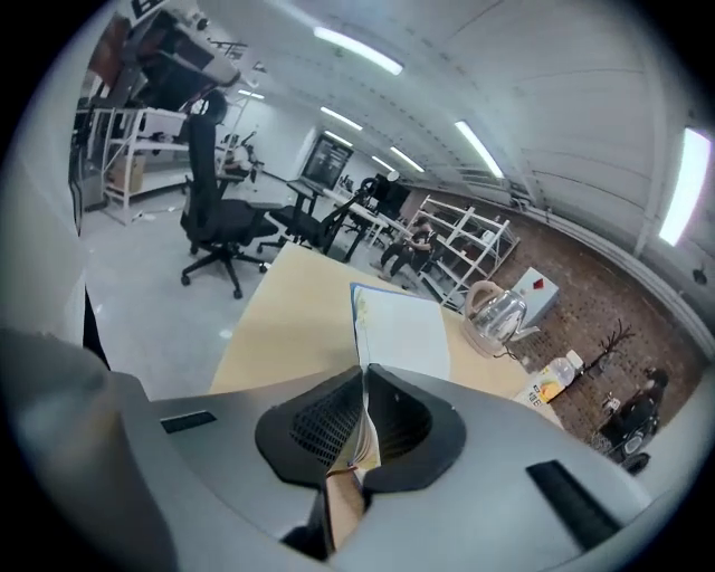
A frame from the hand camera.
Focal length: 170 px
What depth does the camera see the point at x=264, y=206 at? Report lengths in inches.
32.1 inches
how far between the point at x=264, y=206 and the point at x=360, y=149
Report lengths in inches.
212.4 inches
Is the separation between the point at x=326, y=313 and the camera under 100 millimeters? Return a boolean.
False
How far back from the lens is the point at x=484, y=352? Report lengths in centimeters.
42.8 centimeters
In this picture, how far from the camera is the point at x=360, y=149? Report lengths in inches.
177.3 inches
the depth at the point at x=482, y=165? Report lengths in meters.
2.621 meters
